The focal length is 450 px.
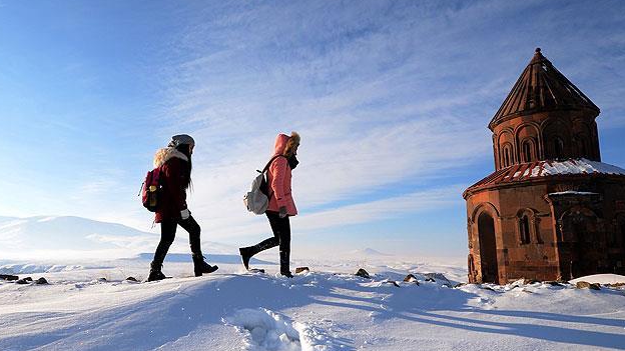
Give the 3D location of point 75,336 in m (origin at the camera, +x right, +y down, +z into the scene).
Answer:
(-1.94, 1.32, 3.57)

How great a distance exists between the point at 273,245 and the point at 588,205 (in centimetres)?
1292

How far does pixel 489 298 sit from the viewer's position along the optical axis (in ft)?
19.6

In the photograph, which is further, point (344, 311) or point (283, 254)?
point (283, 254)

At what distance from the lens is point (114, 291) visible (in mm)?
5400

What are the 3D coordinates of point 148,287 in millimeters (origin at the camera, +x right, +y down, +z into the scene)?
(-1962, 1341, 5286)

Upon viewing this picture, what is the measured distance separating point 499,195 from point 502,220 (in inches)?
34.6

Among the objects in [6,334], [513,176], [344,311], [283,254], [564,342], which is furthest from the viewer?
[513,176]

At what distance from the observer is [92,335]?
3626mm

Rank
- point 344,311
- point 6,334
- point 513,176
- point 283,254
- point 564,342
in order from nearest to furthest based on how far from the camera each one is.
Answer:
point 6,334
point 564,342
point 344,311
point 283,254
point 513,176

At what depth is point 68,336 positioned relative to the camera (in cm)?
356

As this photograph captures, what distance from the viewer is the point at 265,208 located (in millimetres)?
6473

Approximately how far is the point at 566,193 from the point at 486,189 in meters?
2.47

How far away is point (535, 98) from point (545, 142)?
5.79ft

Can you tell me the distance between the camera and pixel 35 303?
4.95m

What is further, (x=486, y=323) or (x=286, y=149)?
(x=286, y=149)

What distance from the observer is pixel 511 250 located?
638 inches

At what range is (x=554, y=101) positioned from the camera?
58.4 feet

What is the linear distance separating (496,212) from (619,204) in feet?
12.0

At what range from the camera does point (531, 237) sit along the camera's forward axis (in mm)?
15899

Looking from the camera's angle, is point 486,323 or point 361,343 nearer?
point 361,343

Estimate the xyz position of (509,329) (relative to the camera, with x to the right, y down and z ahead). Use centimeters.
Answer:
(189, 150, 459)

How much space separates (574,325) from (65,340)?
186 inches
